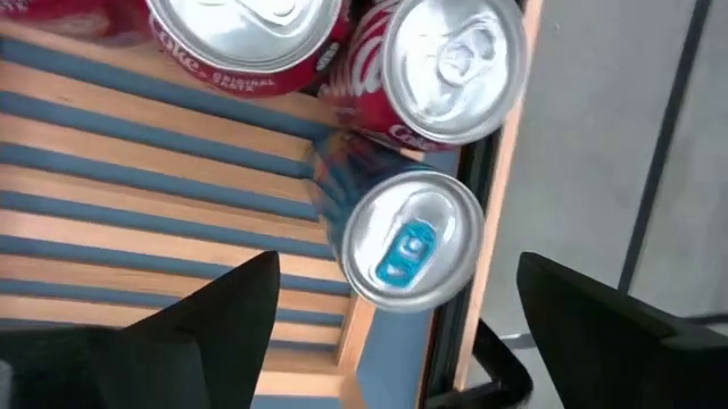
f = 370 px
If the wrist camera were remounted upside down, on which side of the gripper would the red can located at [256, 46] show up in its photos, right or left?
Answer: Right
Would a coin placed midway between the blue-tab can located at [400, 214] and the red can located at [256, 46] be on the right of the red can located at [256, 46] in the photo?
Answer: Yes
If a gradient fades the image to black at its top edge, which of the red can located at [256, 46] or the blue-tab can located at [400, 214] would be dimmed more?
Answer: The red can
